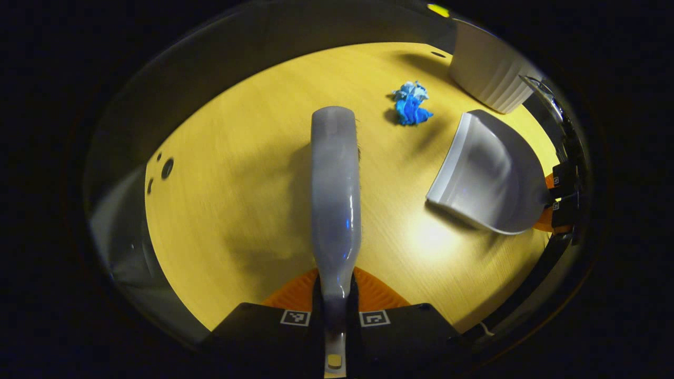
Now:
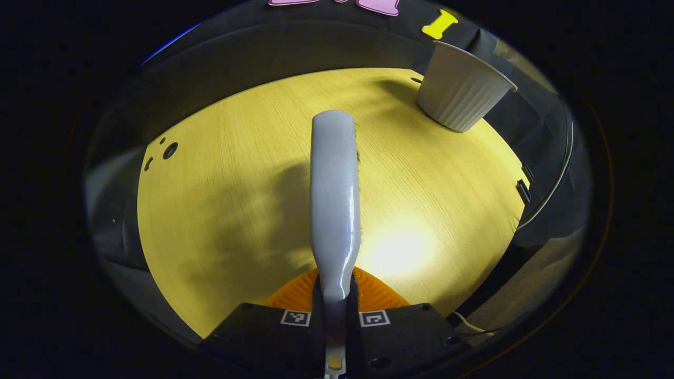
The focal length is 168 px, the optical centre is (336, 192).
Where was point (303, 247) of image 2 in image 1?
hidden
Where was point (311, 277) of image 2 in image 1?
on the gripper
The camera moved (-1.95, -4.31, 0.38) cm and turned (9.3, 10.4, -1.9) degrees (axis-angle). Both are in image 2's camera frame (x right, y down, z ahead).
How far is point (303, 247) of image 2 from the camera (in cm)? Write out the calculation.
In image 1: hidden, so can't triangulate
Estimated depth ~ 17.0 cm
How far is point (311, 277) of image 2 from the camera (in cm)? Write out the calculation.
In image 1: it moves with the camera, so can't triangulate
Estimated depth ~ 12.2 cm
